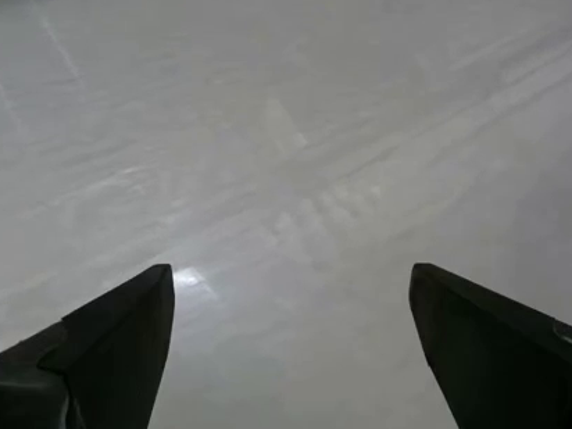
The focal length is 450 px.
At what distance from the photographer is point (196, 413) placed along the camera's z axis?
0.751ft

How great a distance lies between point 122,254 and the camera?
0.244 meters

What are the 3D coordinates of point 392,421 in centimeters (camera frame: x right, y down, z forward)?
(5.7, 11.2, 24.8)

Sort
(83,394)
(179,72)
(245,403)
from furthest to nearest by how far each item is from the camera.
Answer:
1. (179,72)
2. (245,403)
3. (83,394)

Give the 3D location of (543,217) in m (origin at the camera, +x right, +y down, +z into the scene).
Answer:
(0.179, 0.002, 0.327)

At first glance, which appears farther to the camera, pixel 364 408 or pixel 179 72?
pixel 179 72

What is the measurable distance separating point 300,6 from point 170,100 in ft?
0.450

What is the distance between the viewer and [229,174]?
0.280 m

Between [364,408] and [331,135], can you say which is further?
[331,135]

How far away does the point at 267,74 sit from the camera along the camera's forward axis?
317 millimetres

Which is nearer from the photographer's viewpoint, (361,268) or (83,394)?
(83,394)

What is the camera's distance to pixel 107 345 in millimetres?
68

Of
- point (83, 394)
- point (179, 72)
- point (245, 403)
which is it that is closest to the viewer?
point (83, 394)

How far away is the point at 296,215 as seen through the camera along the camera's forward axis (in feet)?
0.924

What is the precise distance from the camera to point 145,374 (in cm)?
8.5

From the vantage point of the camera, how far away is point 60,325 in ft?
0.235

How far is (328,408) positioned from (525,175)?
221 millimetres

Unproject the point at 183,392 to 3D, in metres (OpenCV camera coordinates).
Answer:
(-0.053, 0.092, 0.231)

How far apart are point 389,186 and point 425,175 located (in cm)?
3.0

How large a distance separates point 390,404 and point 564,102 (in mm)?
286

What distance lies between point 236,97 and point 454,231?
170 mm

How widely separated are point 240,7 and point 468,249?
236 mm

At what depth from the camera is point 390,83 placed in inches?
13.41
